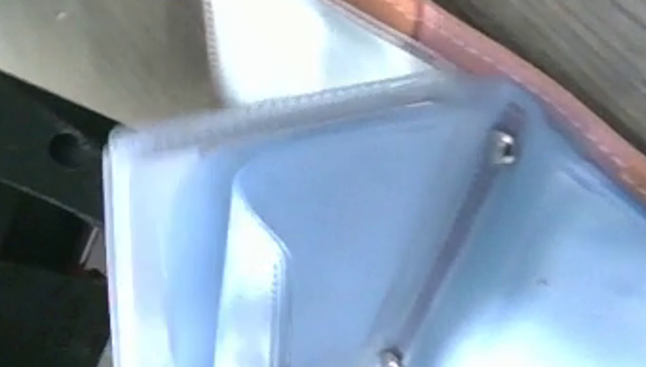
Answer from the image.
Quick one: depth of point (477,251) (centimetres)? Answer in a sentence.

The estimated depth of point (477,251) from the camera is 15.4 centimetres.

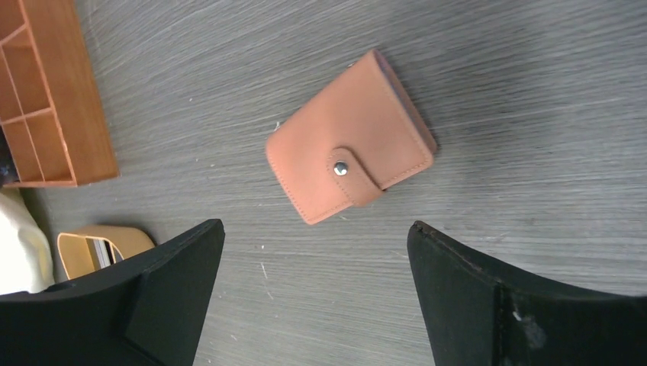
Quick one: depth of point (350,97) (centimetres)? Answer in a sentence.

The estimated depth of point (350,97) from the camera is 20.0 centimetres.

